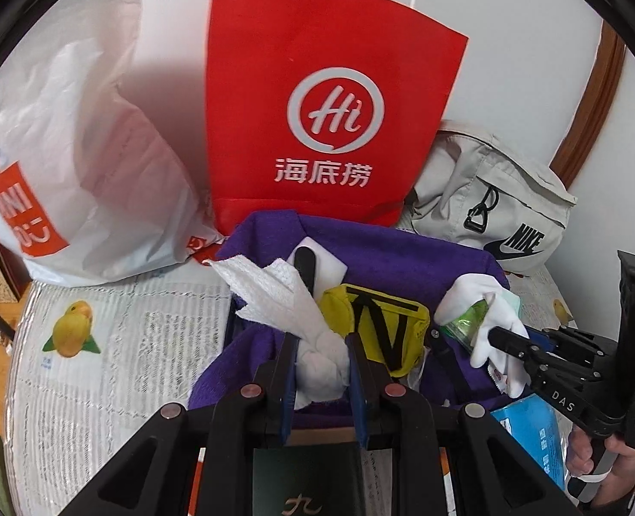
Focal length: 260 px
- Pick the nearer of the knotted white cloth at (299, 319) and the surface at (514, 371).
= knotted white cloth at (299, 319)
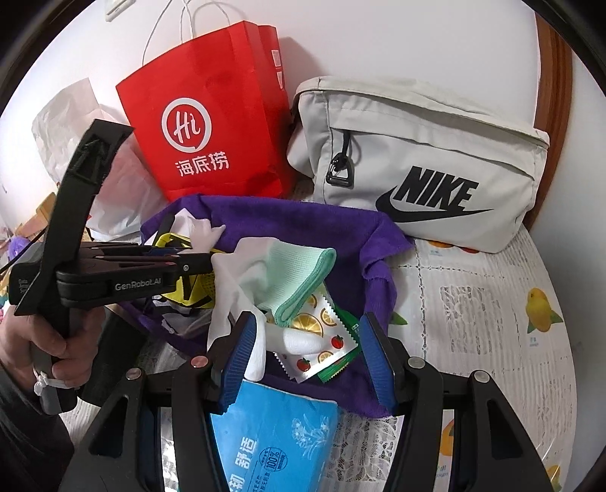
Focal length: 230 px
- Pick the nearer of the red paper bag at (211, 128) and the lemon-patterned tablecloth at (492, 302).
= lemon-patterned tablecloth
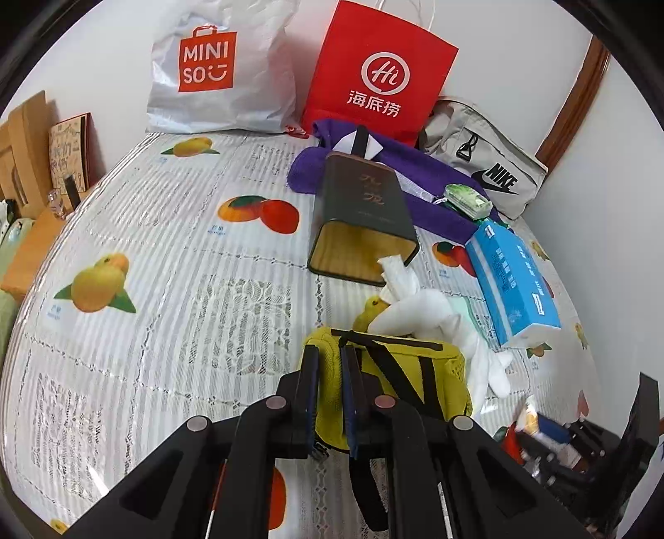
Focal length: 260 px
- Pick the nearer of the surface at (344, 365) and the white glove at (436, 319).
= surface at (344, 365)
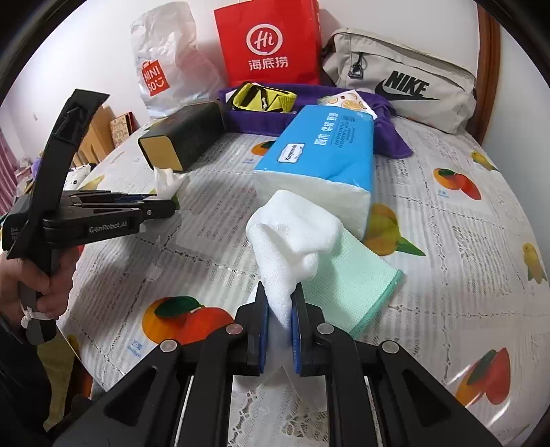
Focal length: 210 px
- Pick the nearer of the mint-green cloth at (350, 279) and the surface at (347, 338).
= surface at (347, 338)
